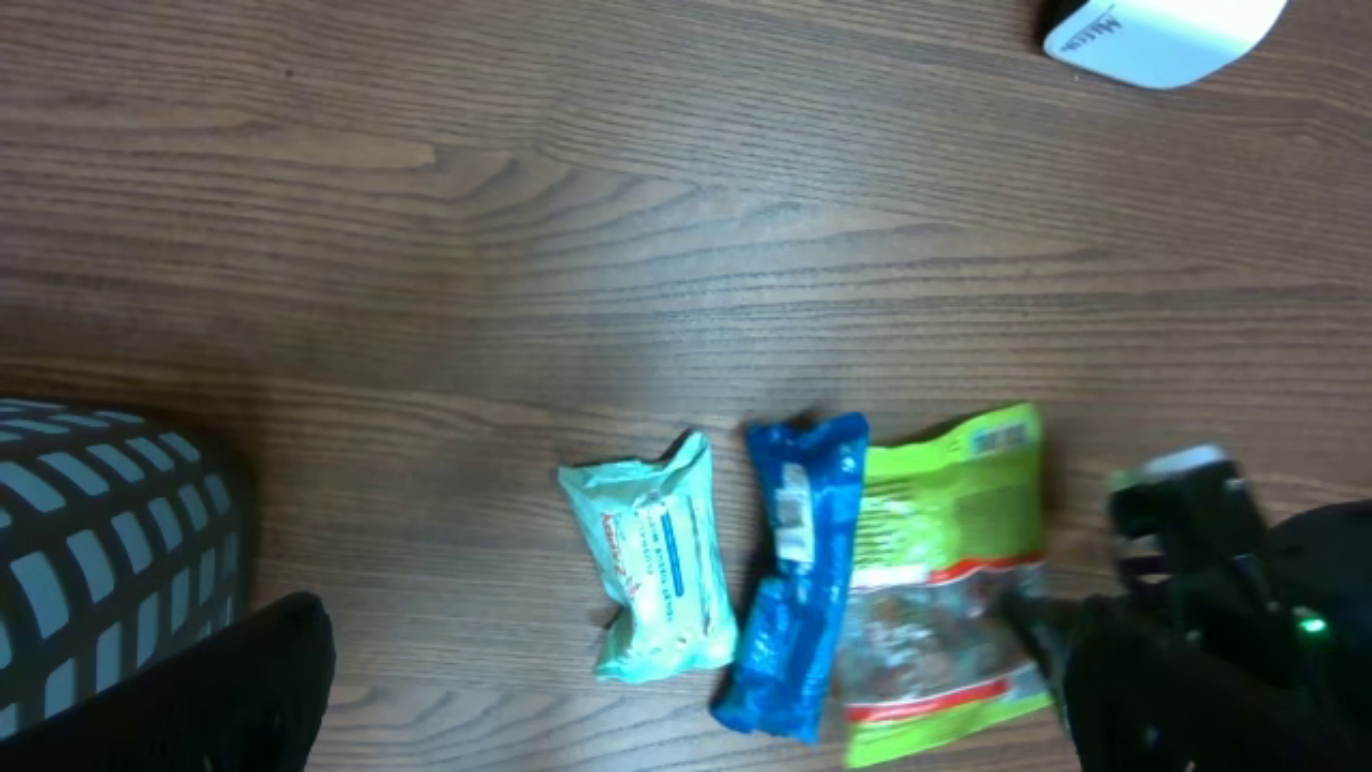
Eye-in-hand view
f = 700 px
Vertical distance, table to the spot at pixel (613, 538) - 4 centimetres
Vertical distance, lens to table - 37 centimetres
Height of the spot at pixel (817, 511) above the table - 5 centimetres
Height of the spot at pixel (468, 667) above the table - 0 centimetres
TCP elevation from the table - 28 centimetres
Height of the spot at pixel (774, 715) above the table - 4 centimetres
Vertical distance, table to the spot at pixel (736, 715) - 3 centimetres
